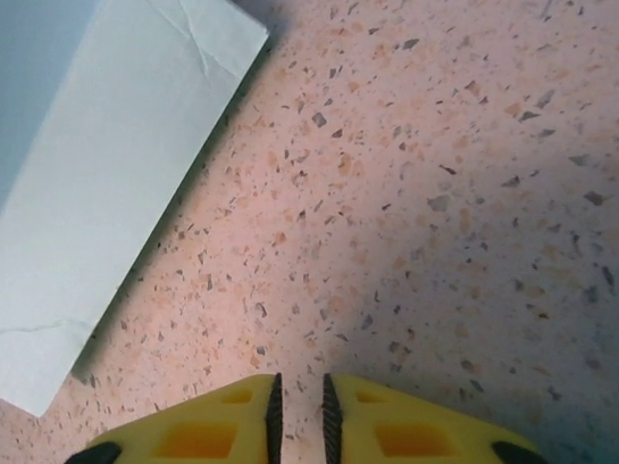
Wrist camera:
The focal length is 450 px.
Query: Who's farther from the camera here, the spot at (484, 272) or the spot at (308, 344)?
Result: spot at (308, 344)
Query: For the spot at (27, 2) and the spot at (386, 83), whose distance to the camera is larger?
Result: spot at (27, 2)
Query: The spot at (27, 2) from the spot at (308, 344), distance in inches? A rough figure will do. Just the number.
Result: 5
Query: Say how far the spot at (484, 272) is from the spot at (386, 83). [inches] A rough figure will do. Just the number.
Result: 2
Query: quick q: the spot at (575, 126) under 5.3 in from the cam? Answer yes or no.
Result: yes
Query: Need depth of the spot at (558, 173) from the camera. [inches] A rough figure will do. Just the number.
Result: 3
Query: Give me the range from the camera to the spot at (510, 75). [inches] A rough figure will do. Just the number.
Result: 4
